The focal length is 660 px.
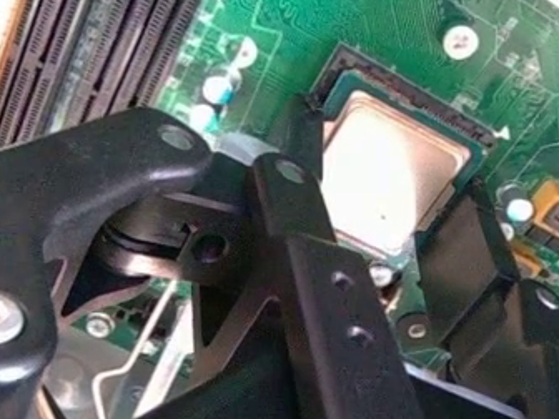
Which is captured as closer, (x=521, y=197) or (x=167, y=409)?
(x=167, y=409)

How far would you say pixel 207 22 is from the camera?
0.143m

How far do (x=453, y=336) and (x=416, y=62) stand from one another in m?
0.060

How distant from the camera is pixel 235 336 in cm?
10.2

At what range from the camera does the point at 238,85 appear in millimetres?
150

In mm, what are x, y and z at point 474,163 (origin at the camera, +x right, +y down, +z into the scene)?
(45, -11, 149)

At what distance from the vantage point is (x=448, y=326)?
129 millimetres

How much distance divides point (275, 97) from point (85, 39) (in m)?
0.042

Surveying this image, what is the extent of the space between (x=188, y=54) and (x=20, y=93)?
0.038 meters

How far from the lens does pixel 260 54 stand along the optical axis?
0.146 m

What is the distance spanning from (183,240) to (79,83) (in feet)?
0.194

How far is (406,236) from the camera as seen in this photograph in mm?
157

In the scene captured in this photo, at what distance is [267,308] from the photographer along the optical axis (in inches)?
3.64

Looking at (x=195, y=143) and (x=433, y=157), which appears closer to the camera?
(x=195, y=143)

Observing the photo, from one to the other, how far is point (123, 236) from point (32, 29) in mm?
62

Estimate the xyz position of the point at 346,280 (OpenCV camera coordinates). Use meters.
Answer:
(0.009, 0.010, 0.088)

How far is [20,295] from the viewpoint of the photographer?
70mm

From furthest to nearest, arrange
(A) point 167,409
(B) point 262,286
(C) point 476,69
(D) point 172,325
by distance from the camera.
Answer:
(D) point 172,325, (C) point 476,69, (B) point 262,286, (A) point 167,409

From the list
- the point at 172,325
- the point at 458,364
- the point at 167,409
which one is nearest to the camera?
the point at 167,409

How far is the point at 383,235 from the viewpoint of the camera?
0.156 m

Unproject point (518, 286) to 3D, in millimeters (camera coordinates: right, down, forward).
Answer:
(43, 14, 116)

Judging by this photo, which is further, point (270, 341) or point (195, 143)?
point (195, 143)

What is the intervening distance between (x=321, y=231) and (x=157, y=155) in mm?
28
